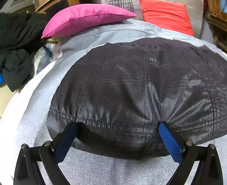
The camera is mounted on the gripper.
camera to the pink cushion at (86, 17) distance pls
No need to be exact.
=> 30 centimetres, roughly.
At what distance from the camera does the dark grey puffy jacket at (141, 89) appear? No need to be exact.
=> About 12 centimetres.
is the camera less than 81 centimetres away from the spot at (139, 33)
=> yes
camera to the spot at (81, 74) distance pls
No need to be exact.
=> It's 16 centimetres away.
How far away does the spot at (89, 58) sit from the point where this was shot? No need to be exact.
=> The spot at (89, 58) sits about 19 centimetres away.
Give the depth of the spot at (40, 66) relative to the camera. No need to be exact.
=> Somewhere near 36 centimetres.
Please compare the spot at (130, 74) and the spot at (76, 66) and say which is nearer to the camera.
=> The spot at (130, 74) sits closer.
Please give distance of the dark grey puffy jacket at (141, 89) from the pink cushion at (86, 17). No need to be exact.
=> roughly 38 centimetres
